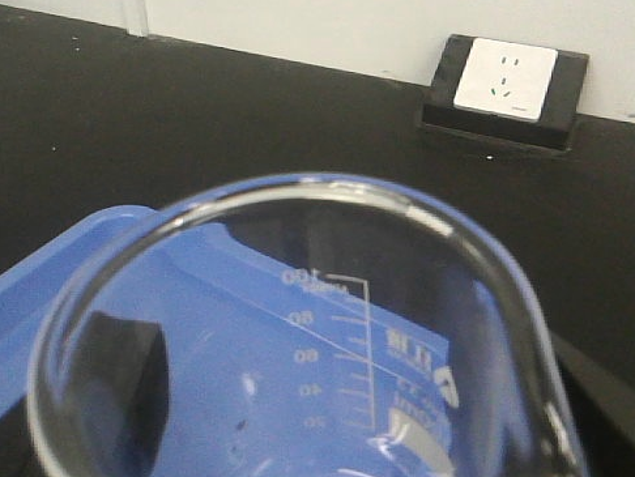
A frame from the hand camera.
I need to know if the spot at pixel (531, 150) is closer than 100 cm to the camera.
yes
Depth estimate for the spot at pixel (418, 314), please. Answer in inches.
4.3
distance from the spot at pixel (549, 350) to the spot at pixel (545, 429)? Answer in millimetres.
12
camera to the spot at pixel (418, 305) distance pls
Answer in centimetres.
11.0
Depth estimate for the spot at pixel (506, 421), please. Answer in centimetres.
9.3
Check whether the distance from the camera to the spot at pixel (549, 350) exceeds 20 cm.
no
